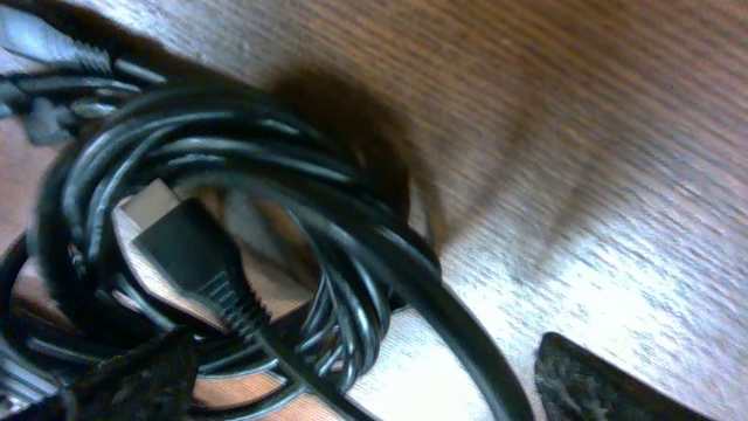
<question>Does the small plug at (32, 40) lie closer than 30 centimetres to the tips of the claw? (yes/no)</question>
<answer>Yes.</answer>
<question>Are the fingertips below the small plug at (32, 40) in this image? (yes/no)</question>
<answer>Yes.</answer>
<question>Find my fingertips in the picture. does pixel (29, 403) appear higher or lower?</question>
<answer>Lower.</answer>
